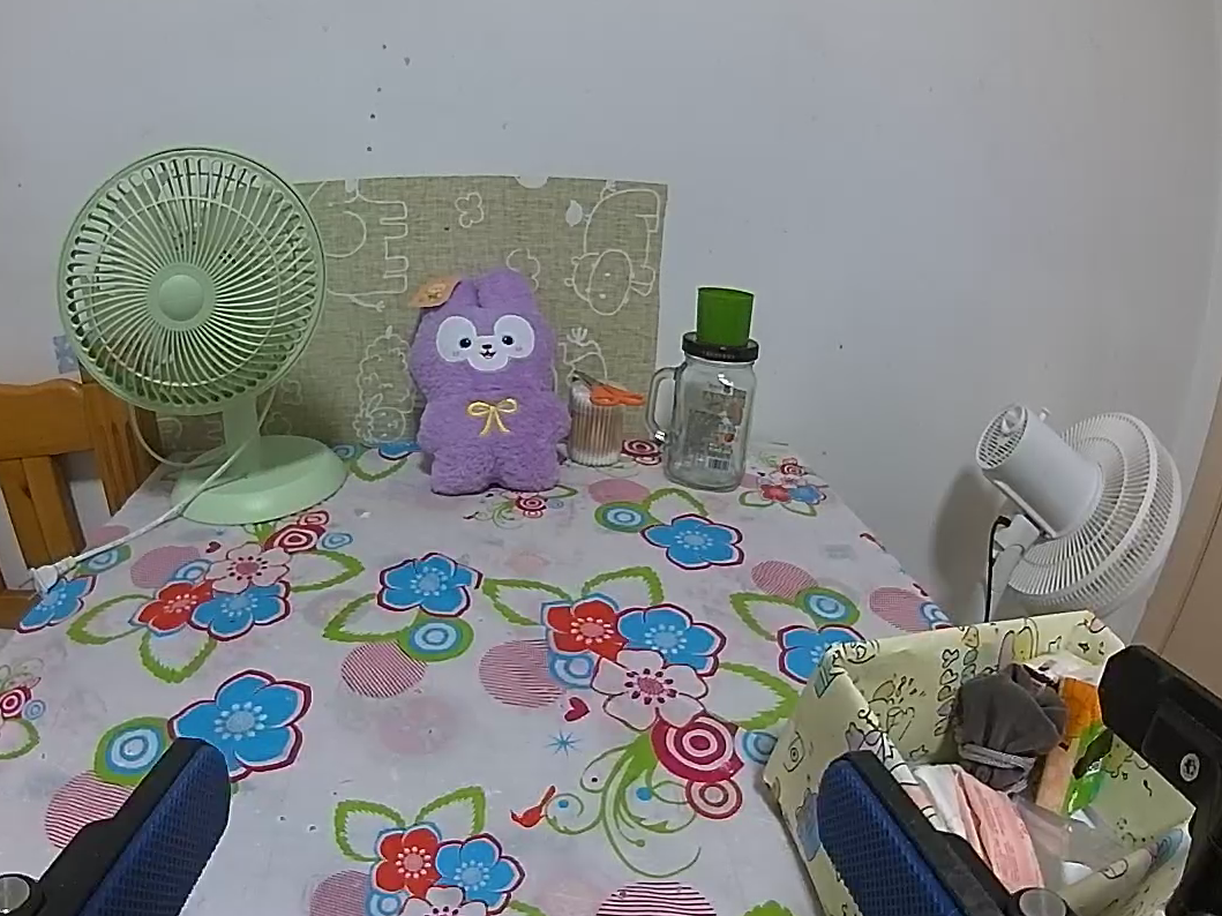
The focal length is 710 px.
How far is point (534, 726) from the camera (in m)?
0.384
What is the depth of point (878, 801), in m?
0.087
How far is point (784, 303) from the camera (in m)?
0.719
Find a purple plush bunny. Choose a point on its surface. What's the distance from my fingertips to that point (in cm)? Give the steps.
Where the fingertips would meet: pixel (518, 727), depth ≈ 13.1 cm
Purple plush bunny: pixel (495, 420), depth ≈ 62.1 cm
Ahead = object depth - fingertip depth = 62.1 - 13.1 = 49.0 cm
Right of the fingertips ≈ -2.1 cm
Down from the fingertips ≈ -14.2 cm
Distance = √(ahead² + right² + down²) = √(49.0² + (-2.1)² + (-14.2)²) = 51.1 cm
